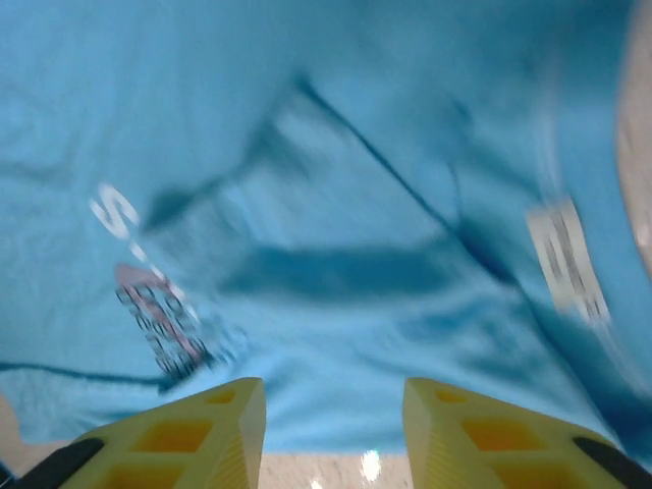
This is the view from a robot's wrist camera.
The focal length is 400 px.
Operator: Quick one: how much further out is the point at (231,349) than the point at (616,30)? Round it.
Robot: The point at (231,349) is farther by 14 cm.
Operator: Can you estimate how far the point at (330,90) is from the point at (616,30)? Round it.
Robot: Around 9 cm.
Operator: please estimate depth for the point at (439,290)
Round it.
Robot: 18 cm.
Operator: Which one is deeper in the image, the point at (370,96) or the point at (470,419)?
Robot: The point at (370,96).
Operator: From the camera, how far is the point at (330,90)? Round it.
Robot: It's roughly 16 cm from the lens.
